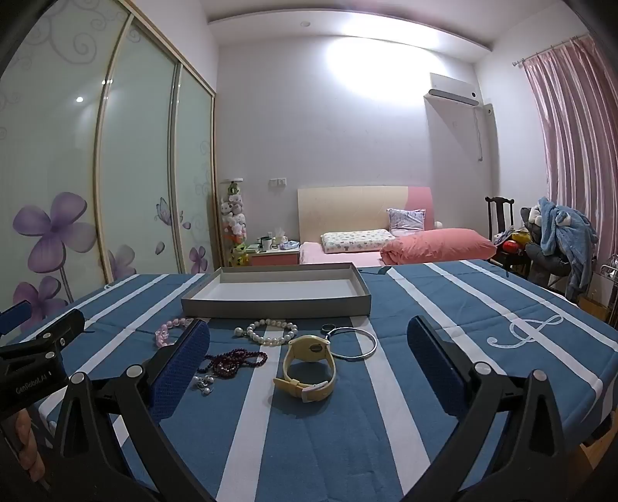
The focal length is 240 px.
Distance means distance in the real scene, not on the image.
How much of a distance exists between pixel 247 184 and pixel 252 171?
0.485ft

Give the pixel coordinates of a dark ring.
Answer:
(328, 327)

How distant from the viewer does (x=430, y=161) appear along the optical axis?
7.555 feet

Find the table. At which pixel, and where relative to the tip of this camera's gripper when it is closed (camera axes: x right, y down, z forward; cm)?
[483, 317], offset (27.9, 7.1, 16.8)

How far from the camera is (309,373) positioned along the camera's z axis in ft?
0.782

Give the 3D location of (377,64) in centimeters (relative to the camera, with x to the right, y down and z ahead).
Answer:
(79.6, -217.7, 207.3)

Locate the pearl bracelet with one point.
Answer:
(270, 332)

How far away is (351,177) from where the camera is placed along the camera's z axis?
234.5cm

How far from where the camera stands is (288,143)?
2.275 metres

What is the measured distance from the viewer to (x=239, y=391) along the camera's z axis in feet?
0.685

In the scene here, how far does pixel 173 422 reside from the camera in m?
0.153

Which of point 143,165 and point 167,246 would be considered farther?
point 167,246

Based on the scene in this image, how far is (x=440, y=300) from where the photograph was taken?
0.383 m

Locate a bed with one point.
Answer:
[386, 243]

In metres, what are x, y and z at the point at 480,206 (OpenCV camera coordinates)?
(2.144, -0.559, 2.390)

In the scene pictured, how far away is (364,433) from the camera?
5.95 inches

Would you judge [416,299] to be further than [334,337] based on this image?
Yes

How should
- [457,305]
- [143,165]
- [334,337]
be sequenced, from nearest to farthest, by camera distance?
[334,337] < [457,305] < [143,165]

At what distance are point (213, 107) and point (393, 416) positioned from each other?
2.879 metres

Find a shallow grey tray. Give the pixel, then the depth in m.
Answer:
(276, 306), 0.360 m

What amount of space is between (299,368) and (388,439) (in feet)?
0.437

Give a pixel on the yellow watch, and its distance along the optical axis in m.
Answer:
(309, 367), 0.249 m

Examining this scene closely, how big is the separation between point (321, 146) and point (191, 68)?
5.036 feet
